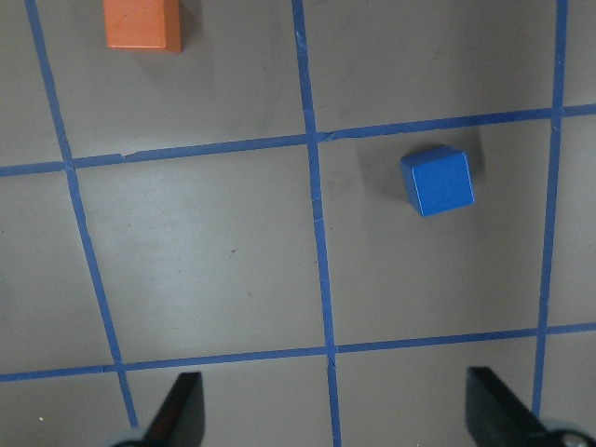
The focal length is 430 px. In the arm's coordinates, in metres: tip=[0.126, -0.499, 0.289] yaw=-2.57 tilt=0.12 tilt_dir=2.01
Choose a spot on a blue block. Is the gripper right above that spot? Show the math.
Blue block: at (437, 180)
Spot straight below the gripper: (315, 215)
Error right in the image ≈ 0.108 m
Error up in the image ≈ 0.041 m
Image right, in the arm's axes = (cos(yaw), sin(yaw)) = (cos(-2.57), sin(-2.57)) = (-0.841, -0.541)
Image up, in the arm's axes = (-sin(yaw), cos(yaw)) = (0.541, -0.841)
Move = error right · image right + error up · image up = 0.108 · (-0.841, -0.541) + 0.041 · (0.541, -0.841) = (-0.069, -0.093) m
Target = tip + move = (0.126, -0.499) + (-0.069, -0.093) = (0.057, -0.592) m
Length of the move = √((-0.069)² + (-0.093)²) = 0.116 m
Lined up (within 0.02 m)? 0.116 ≥ 0.02, so no
